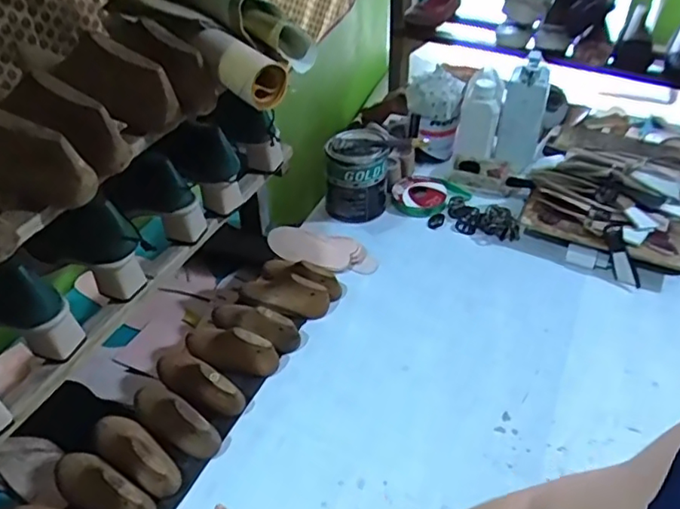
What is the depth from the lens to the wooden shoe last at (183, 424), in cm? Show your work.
Edge pixels: (137, 390), (213, 456)
Real size across the view ≈ 12.4 cm
Size in the image = √((213 − 137)² + (456 − 390)²) = 101 px
Focal length ≈ 590 px
Distance = focal length × real size / size in the image = 590 × 12.4 / 101 = 72.4 cm
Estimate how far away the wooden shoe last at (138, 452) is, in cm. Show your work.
Edge pixels: (97, 422), (180, 487)
Real size across the view ≈ 12.3 cm
Size in the image = √((180 − 97)² + (487 − 422)²) = 105 px
Distance = focal length × real size / size in the image = 590 × 12.3 / 105 = 69.1 cm
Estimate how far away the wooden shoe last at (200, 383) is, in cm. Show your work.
Edge pixels: (161, 356), (240, 413)
Real size across the view ≈ 12.8 cm
Size in the image = √((240 − 161)² + (413 − 356)²) = 97 px
Distance = focal length × real size / size in the image = 590 × 12.8 / 97 = 77.9 cm
